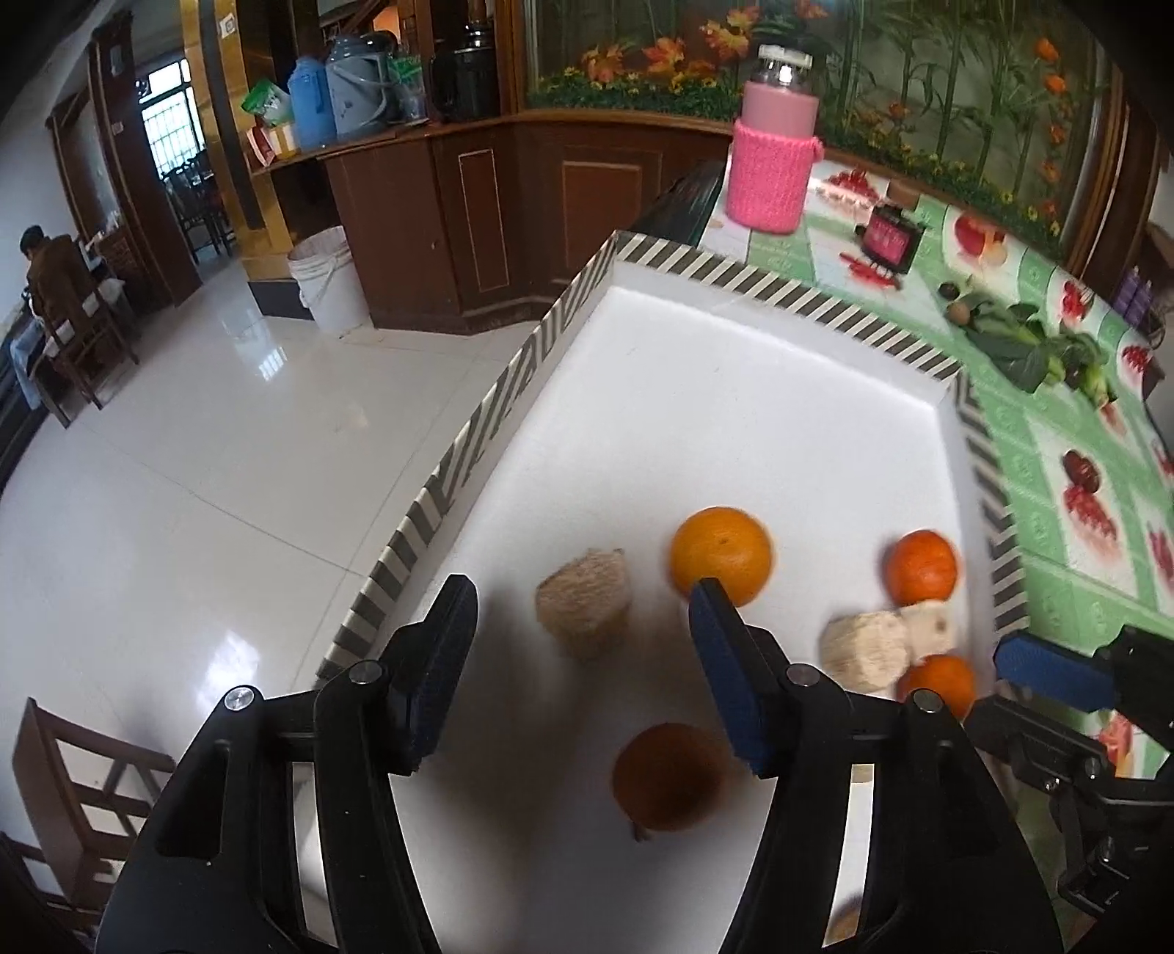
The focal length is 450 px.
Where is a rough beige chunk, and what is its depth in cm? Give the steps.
Location: (584, 606)
Endpoints: (547, 632), (629, 577)
Apparent size = sqrt((629 - 547)**2 + (632 - 577)**2) = 99 px
True size ~ 2.9 cm
Depth = focal length * true size / apparent size = 450 * 2.9 / 99 = 13.2 cm
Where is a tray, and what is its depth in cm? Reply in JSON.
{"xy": [734, 382], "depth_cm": 20.8}
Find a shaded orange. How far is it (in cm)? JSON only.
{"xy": [667, 776], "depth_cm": 9.4}
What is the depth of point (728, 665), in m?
0.085
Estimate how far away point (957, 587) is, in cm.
14.7
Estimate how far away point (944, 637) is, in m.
0.114
